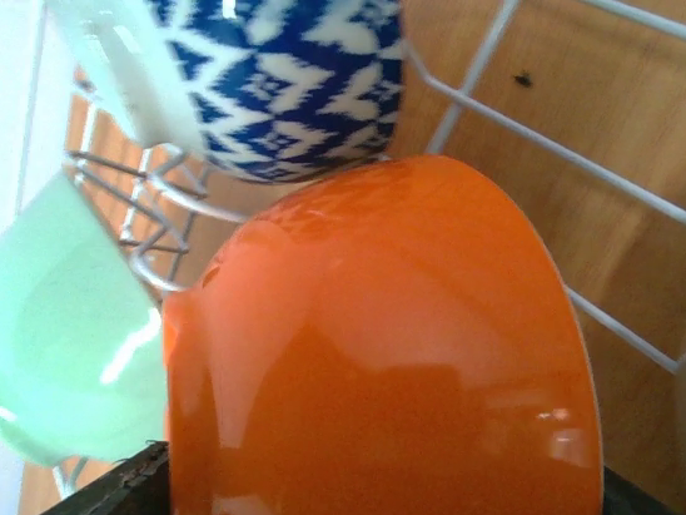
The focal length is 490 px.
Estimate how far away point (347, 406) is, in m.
0.072
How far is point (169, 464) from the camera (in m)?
0.079
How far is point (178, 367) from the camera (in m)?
0.085
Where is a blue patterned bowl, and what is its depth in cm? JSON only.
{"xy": [281, 90], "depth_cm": 10.7}
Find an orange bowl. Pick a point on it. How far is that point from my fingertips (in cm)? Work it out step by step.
Where the fingertips would meet: pixel (362, 470), depth ≈ 9.5 cm
Orange bowl: pixel (383, 410), depth ≈ 7.1 cm
Ahead = object depth - fingertip depth = 7.1 - 9.5 = -2.4 cm
Right of the fingertips ≈ 0.3 cm
Down from the fingertips ≈ -1.8 cm
Total distance = √(ahead² + right² + down²) = √((-2.4)² + 0.3² + (-1.8)²) = 3.0 cm
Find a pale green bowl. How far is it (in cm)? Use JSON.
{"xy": [64, 372], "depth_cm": 14.1}
